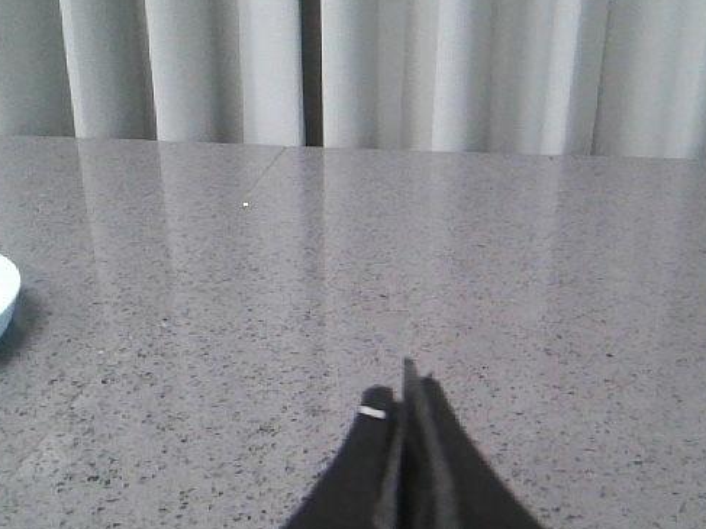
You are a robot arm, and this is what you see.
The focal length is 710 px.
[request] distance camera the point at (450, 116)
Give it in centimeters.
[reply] 70.7 centimeters
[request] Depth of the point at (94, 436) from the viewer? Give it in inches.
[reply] 11.3 inches
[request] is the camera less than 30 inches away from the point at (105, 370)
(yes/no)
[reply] yes
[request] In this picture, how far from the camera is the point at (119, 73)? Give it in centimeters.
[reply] 75.8 centimeters
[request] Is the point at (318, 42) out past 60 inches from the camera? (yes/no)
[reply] no
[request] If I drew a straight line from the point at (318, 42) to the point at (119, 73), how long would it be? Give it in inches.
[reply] 8.4 inches
